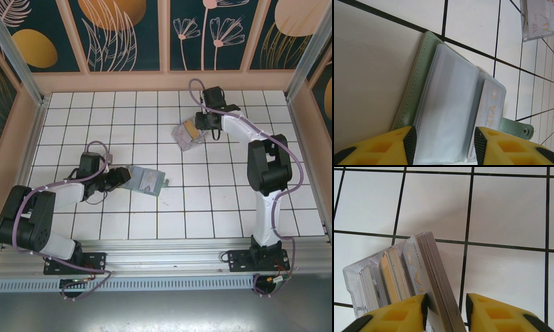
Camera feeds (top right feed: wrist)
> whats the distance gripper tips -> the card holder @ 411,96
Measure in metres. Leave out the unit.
0.036
